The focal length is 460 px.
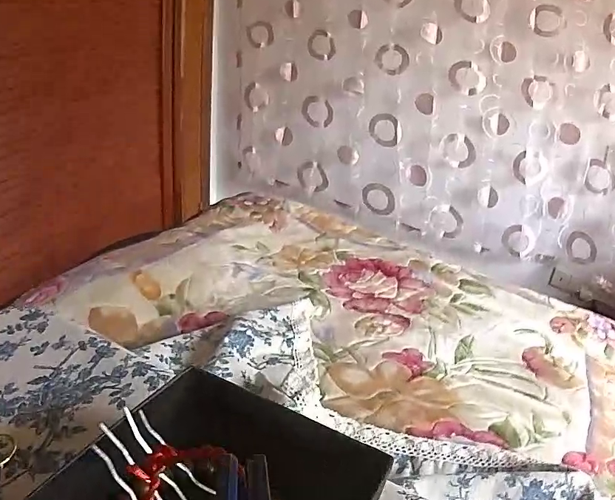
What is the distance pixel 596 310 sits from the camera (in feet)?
5.584

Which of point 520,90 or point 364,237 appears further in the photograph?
point 520,90

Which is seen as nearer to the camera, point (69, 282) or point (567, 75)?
point (69, 282)

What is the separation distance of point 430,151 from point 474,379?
1.306 meters

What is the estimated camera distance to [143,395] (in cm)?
29.9

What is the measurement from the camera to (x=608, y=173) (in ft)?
5.194

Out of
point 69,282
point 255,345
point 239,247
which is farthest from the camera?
point 239,247

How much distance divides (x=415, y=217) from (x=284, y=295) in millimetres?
1178

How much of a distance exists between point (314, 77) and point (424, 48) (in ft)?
1.725

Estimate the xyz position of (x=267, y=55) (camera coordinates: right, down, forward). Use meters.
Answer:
(-0.157, -0.956, 2.068)

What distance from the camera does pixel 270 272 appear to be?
3.695ft

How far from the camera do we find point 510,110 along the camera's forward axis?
1.707 metres

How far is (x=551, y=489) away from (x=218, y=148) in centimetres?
220.1

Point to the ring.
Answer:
(1, 447)

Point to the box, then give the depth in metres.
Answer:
(318,444), 0.214 metres

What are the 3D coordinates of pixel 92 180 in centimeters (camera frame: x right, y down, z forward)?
(-53.4, -20.0, 106.4)

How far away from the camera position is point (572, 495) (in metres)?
0.459

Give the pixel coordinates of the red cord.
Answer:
(152,488)

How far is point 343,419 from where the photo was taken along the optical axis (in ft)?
2.143

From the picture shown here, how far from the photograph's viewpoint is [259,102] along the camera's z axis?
2176 millimetres
